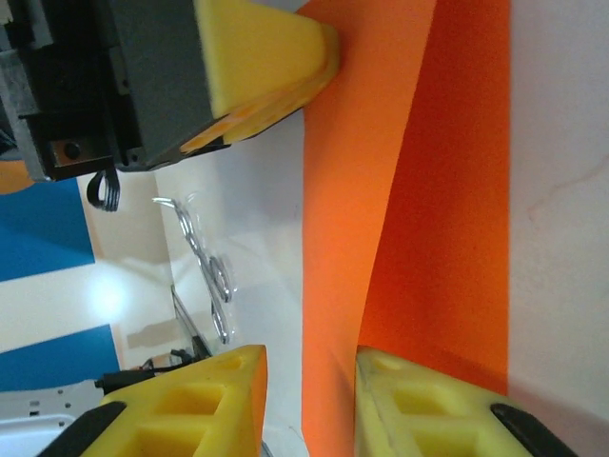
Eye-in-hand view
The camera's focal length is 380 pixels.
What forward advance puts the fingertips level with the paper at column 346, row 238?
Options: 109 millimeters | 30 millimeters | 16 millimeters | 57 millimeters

57 millimeters

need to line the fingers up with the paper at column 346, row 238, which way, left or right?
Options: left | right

right

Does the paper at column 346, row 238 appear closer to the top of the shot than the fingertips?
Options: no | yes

yes

